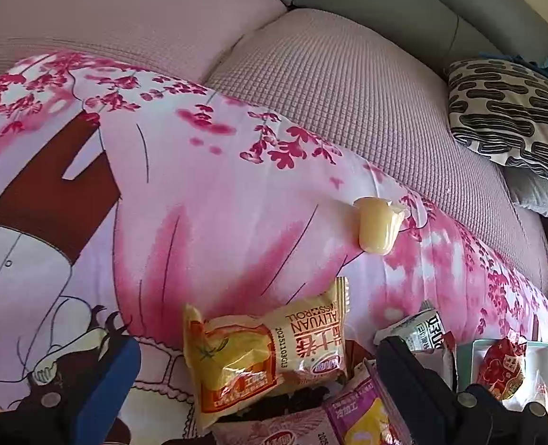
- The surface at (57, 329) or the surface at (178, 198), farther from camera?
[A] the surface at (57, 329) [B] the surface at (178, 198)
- B
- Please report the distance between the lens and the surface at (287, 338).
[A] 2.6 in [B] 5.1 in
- B
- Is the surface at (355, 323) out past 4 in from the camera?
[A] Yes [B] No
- A
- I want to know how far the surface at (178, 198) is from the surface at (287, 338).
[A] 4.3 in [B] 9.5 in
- A
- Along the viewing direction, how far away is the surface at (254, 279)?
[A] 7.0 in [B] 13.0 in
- A
